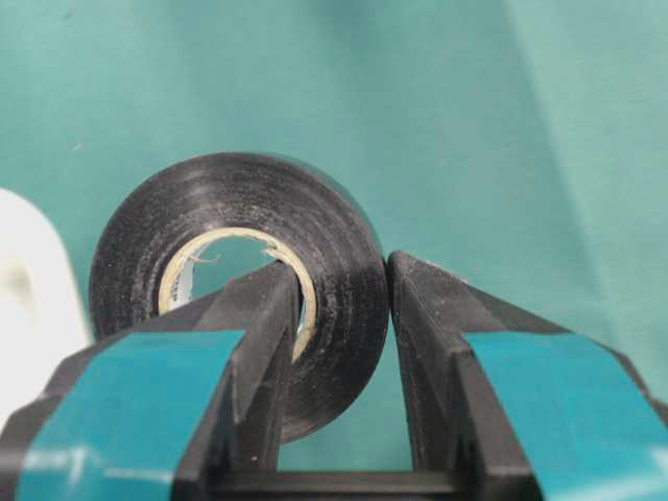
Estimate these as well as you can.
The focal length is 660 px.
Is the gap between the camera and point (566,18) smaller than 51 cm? Yes
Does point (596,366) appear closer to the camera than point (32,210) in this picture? Yes
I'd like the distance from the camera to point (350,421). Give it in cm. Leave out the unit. 22.4
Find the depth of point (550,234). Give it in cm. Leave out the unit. 21.6
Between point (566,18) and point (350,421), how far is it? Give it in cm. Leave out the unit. 15.2
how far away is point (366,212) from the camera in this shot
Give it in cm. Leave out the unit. 22.6
